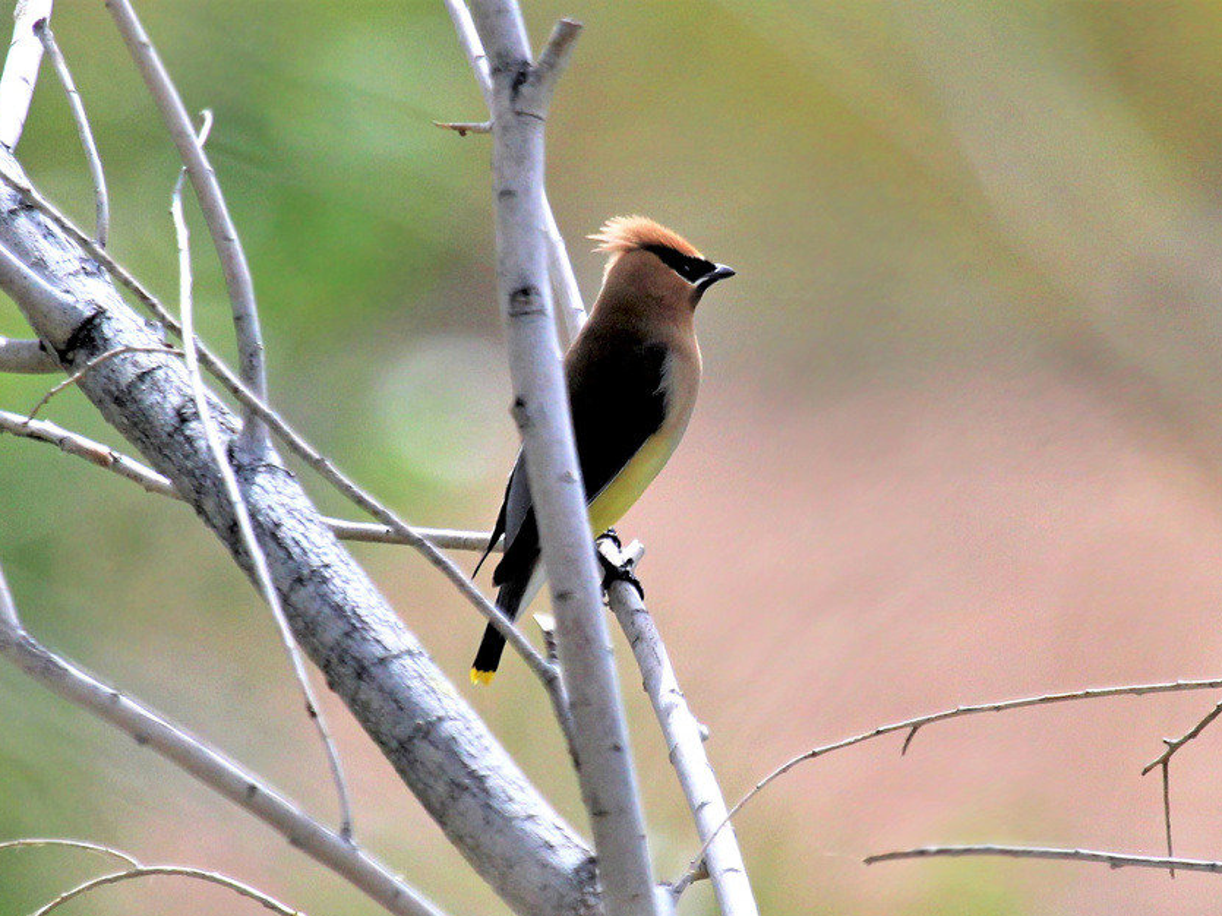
[request] Could you tell me how long the bird at pixel (611,400) is in the real world (m)?
[reply] about 0.150 m
[request] Find the depth of the bird at pixel (611,400). (in m)
[reply] about 0.549 m
